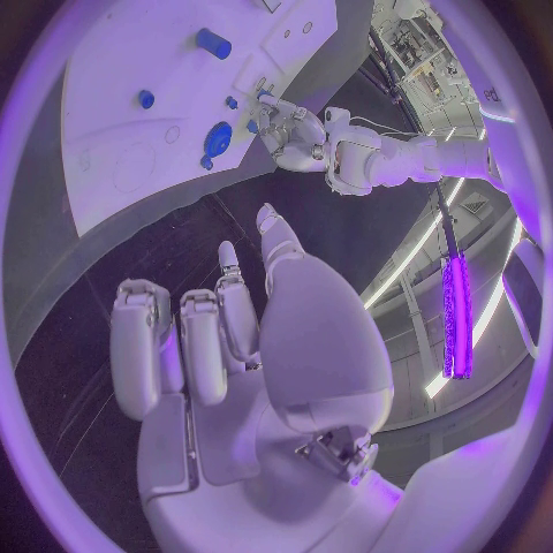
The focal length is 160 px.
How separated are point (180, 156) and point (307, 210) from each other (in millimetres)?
942

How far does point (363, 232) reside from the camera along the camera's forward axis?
105.1cm

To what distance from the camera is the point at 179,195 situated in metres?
0.27

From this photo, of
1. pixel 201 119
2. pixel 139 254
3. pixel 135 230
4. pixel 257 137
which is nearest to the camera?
pixel 201 119

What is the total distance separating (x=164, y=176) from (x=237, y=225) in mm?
684

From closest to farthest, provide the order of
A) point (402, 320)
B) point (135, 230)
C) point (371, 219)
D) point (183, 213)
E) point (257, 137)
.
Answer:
point (135, 230) < point (257, 137) < point (183, 213) < point (371, 219) < point (402, 320)

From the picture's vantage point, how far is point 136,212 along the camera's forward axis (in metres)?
0.19

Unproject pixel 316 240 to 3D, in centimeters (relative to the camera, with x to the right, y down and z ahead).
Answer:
(32.5, -20.9, 108.3)

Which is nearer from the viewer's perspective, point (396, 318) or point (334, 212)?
point (334, 212)

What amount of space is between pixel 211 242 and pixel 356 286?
111.0cm

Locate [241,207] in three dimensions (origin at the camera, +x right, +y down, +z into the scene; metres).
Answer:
(-0.178, -0.327, 0.885)

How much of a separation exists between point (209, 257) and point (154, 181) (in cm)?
61.8

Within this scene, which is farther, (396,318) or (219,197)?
(396,318)

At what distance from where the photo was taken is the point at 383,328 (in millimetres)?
2233

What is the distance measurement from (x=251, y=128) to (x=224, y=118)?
8.6 cm

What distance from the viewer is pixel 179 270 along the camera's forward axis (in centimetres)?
68.1

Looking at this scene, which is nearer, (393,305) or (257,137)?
(257,137)

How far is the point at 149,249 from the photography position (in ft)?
1.91

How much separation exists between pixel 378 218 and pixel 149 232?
147.4 centimetres

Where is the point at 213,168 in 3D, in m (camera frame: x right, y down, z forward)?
(-0.131, -0.197, 0.310)

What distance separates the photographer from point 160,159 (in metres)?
0.17

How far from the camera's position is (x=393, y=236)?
3.428 feet

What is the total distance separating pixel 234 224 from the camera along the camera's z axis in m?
0.86
